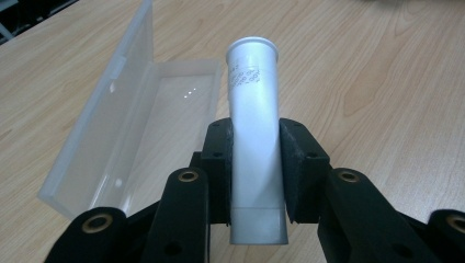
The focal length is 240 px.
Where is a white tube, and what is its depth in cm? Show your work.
Position in the image: (252, 136)
Edges: (255, 37), (258, 243)
Apparent span = sqrt((258 - 255)^2 + (243 - 37)^2) = 206 px
Real span ≈ 7.6 cm
Depth = focal length * real span / apparent span = 240 * 7.6 / 206 = 8.9 cm
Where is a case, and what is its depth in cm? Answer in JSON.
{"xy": [165, 110], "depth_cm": 23.8}
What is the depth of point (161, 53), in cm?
29.3
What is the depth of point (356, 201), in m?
0.062
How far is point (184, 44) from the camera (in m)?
0.297
